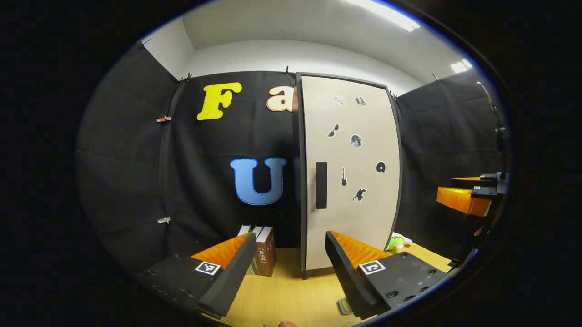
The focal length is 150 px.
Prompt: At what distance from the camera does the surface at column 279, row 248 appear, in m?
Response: 0.78 metres.

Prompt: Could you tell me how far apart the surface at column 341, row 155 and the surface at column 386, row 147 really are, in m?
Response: 0.17 metres.

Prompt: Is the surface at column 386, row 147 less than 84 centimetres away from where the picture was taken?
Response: Yep.

